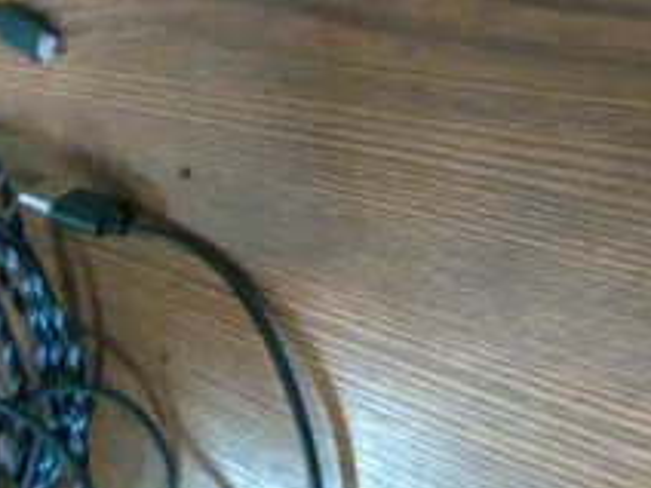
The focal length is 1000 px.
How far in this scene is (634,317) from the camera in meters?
0.189

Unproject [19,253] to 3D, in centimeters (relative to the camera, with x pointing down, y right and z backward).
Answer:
(0.3, -9.7, -32.0)

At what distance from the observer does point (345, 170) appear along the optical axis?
9.29 inches

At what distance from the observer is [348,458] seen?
0.239 m

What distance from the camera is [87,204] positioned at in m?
0.296

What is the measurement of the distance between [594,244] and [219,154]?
4.34 inches

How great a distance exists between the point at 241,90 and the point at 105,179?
6.3 cm

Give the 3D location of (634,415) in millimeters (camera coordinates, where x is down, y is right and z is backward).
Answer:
(33, 59, -189)

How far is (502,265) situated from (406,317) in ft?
0.093

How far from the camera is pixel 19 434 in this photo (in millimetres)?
327

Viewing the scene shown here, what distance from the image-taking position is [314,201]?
24.3 cm

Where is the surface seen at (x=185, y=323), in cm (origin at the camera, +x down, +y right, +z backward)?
(2.2, -3.8, -27.8)

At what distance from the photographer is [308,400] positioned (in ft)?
0.811

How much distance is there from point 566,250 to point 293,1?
0.311ft

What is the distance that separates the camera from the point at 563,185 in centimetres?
19.8

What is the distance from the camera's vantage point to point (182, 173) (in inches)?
10.84
